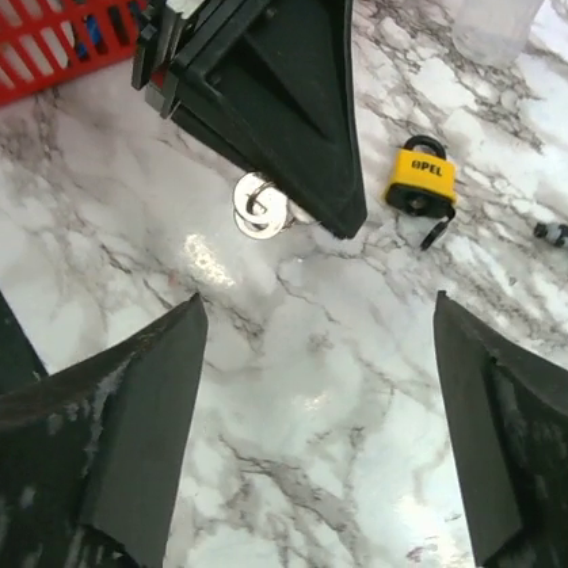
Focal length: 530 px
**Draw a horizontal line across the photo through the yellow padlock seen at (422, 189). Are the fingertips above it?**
No.

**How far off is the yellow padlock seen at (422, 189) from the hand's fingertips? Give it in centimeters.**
22.9 centimeters in a straight line.

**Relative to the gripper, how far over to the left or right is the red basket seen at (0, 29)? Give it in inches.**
I'd say 8.3 inches to the left.

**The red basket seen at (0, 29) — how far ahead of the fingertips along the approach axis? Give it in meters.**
Still 0.247 meters.

